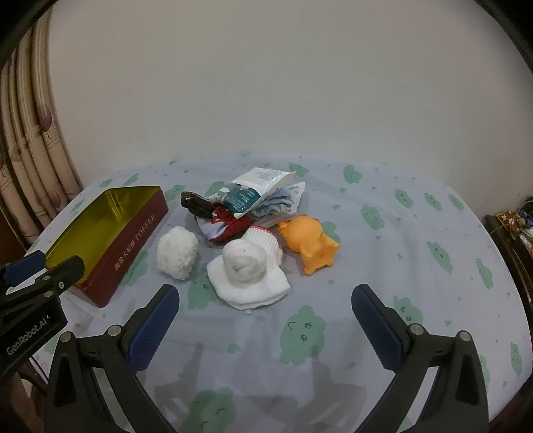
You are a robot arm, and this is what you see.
As the crow flies, the orange soft toy seen at (304, 235) to the white cloth seen at (247, 277) is 8.9 centimetres.
The breadth of the white cloth seen at (247, 277) is about 8.7 centimetres.
From the camera's viewpoint, the closer of the orange soft toy and the white cloth seen at (247, 277) is the white cloth.
